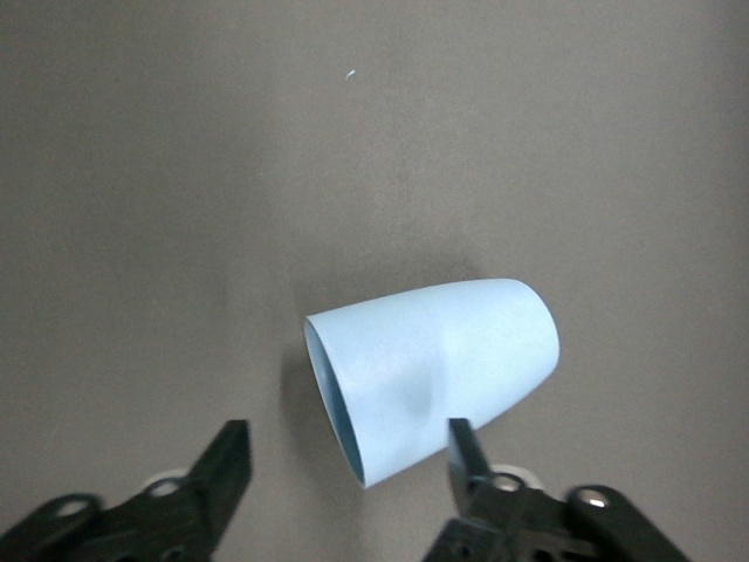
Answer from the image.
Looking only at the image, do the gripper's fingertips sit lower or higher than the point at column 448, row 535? Higher.
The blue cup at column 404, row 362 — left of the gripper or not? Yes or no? No.
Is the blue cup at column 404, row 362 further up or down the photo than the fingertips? Up.
